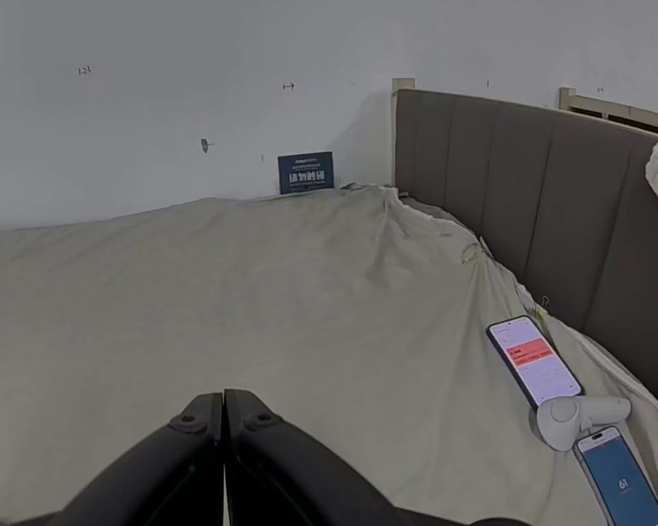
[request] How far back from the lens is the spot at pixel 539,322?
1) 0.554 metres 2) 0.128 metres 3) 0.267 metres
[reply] 1
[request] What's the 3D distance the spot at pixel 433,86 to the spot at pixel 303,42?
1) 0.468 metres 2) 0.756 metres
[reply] 1
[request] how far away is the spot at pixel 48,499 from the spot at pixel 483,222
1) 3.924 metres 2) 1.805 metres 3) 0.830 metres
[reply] 3
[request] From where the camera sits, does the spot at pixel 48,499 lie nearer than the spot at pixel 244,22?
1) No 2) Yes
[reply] 2
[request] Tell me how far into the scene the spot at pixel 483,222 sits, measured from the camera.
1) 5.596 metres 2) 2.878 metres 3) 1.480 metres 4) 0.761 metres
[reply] 4
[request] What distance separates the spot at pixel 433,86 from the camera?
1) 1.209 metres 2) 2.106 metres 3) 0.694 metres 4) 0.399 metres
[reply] 1
